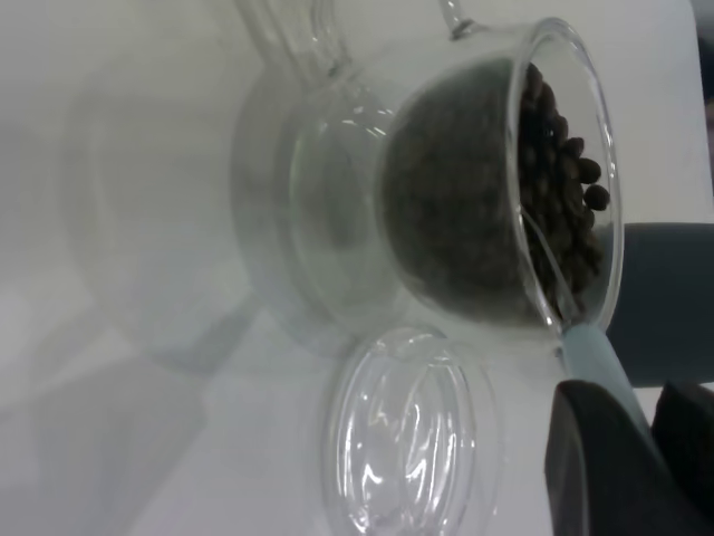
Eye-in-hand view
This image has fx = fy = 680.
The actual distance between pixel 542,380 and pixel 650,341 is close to 2 in.
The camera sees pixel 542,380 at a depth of 15 in.
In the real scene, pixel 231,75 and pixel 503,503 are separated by 9 in, point to point.
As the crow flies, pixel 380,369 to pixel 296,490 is 2 in.
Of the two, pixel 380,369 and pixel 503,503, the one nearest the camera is pixel 380,369.
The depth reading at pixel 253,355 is 8 in.
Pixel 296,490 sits 8 in from the camera.
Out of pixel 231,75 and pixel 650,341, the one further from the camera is pixel 650,341.
